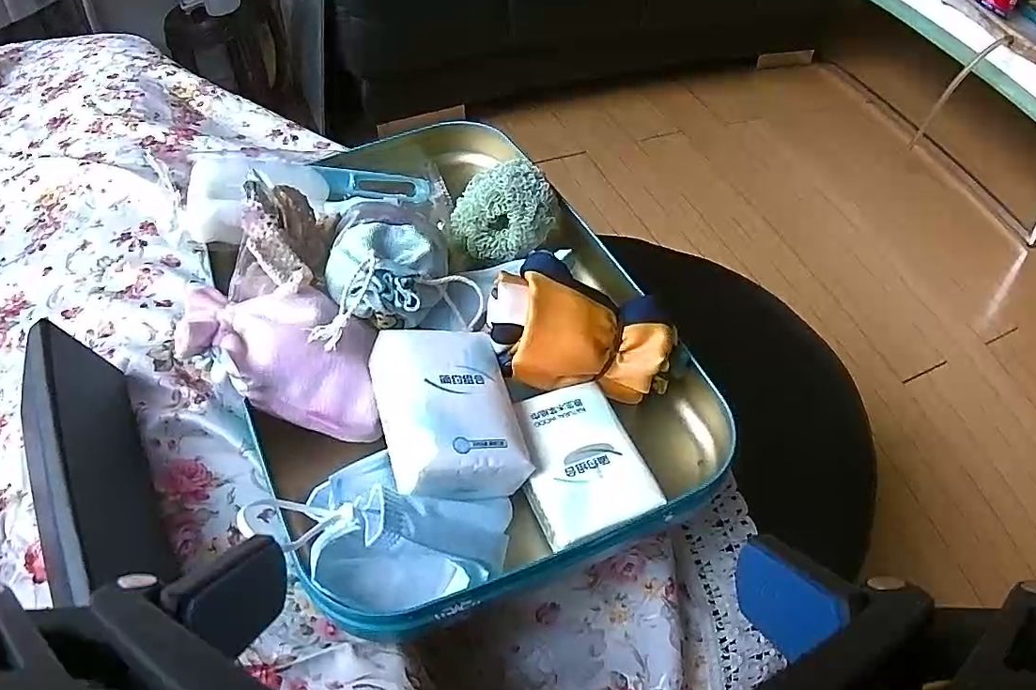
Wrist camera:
Turn the image a quarter turn anticlockwise: which of the green crocheted scrunchie or the light blue bow pouch at pixel (394, 540) is then nearer the right-hand edge? the light blue bow pouch
Suppose the green crocheted scrunchie leans over sideways onto the pink pouch at pixel (309, 368). Which side of the green crocheted scrunchie should be propped, right or left, camera's view? left
If you swept your gaze across the photo from one side edge to the other, which edge, right or left, should you start from to reach the pink pouch at pixel (309, 368) as early as possible? left
